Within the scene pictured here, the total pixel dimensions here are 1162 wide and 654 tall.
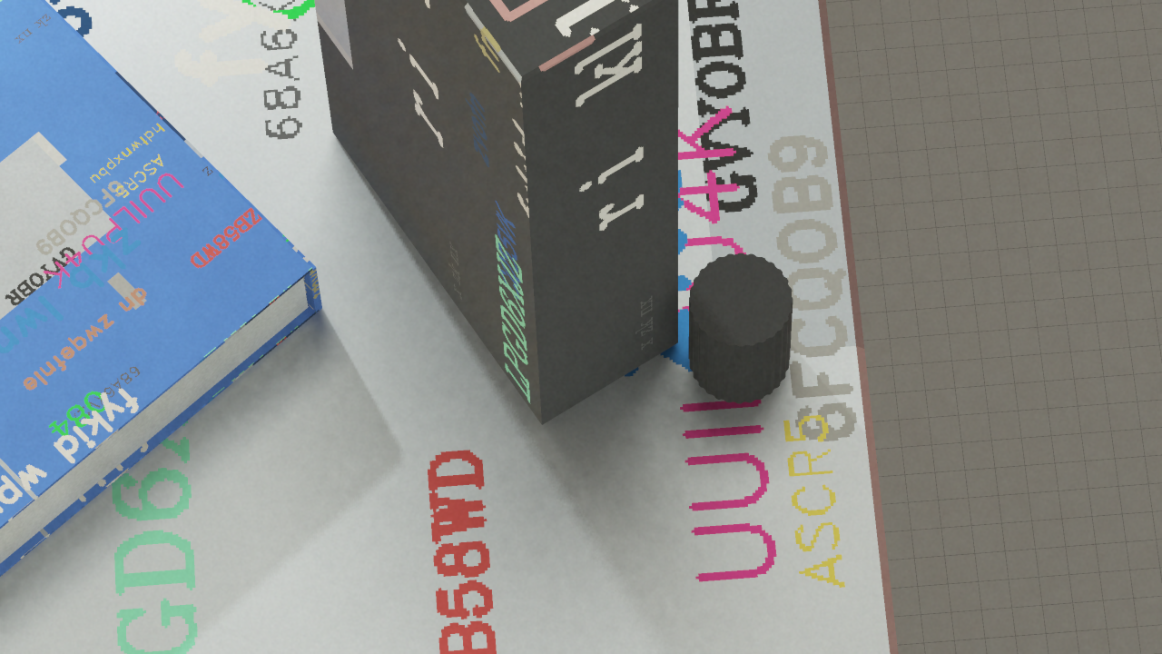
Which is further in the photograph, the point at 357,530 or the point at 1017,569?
the point at 1017,569

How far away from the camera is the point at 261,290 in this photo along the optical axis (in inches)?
42.25

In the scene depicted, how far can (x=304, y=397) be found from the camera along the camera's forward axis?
1.09 metres

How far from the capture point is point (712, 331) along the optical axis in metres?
1.06

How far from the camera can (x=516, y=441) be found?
1081 millimetres

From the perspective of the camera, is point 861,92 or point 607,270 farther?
point 861,92

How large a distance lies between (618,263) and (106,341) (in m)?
0.12

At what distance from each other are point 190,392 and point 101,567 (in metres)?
0.04

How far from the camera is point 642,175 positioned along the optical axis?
3.291 ft

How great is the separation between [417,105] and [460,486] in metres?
0.10

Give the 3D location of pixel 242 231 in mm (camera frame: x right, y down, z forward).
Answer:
(-76, -22, 1079)

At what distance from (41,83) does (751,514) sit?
190 mm

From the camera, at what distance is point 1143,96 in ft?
6.53

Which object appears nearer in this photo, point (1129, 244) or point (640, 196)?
point (640, 196)

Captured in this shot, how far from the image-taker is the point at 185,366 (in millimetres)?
1066

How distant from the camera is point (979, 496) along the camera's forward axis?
1.92 metres

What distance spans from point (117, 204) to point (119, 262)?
1.5cm

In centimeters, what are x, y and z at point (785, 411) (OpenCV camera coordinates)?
(4.6, 1.9, 108.3)

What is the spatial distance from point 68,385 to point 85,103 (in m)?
0.07

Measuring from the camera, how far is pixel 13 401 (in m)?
1.06

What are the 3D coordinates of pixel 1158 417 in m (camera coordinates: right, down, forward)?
(0.232, 0.036, 1.929)
